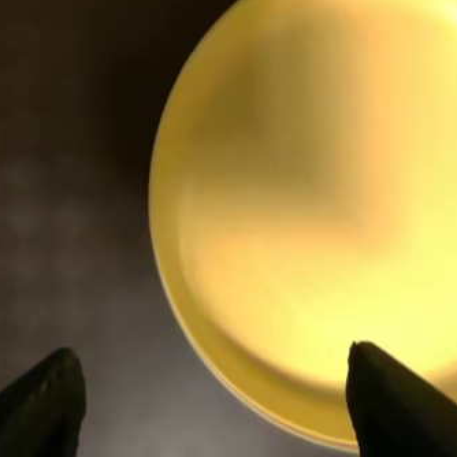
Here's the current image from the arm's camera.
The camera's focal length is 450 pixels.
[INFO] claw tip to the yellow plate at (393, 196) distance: 12.3 centimetres
